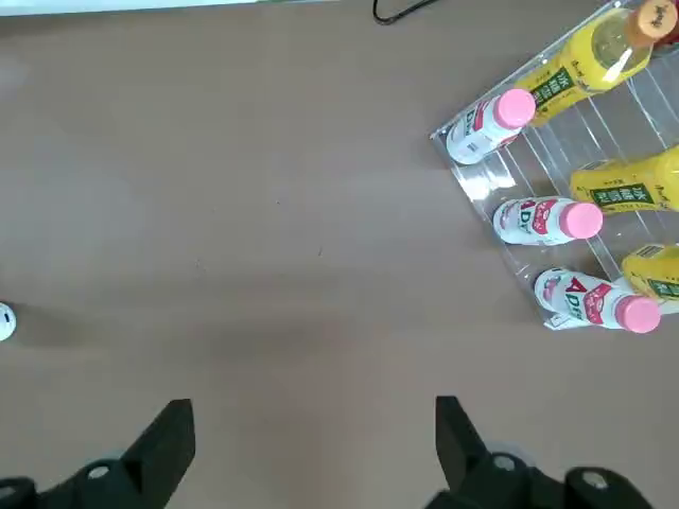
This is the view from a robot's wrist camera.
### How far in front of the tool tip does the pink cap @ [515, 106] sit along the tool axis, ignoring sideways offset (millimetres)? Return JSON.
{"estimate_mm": 284}

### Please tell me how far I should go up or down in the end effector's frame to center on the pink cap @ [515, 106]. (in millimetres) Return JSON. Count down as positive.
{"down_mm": -176}

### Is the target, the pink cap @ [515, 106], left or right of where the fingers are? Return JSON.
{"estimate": "right"}

